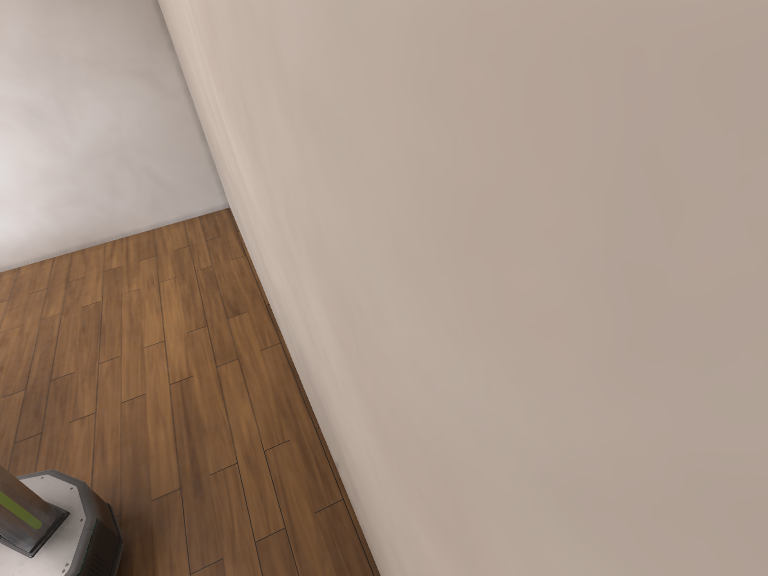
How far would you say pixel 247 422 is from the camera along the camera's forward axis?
6.395ft

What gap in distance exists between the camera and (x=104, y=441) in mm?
1941

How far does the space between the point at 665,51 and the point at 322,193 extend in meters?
0.299

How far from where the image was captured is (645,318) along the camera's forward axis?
0.331 ft

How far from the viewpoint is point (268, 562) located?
1511 millimetres

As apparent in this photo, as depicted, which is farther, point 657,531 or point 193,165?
point 193,165

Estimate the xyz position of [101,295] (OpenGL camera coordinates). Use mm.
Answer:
(-1727, -46, -2758)

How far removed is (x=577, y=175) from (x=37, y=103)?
3.456 metres

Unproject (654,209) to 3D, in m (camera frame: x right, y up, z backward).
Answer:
(0.054, 0.016, -0.090)

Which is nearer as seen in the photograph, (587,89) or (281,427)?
(587,89)

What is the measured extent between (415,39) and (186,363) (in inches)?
93.34

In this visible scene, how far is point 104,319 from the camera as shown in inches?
101.48

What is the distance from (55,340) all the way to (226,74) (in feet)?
8.034

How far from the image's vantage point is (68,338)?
2.479 metres

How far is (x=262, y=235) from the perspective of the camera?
1171mm

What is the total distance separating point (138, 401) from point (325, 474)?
100.1 cm

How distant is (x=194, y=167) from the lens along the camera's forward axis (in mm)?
3219

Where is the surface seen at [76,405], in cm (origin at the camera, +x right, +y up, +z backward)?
(-143.7, -54.9, -210.9)

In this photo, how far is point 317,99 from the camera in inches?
11.10

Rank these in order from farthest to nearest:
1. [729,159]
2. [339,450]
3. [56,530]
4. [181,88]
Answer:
[181,88] > [56,530] > [339,450] > [729,159]

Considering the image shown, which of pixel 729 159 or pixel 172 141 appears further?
pixel 172 141

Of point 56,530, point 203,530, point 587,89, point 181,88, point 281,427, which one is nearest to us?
point 587,89

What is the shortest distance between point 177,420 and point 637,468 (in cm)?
217.8
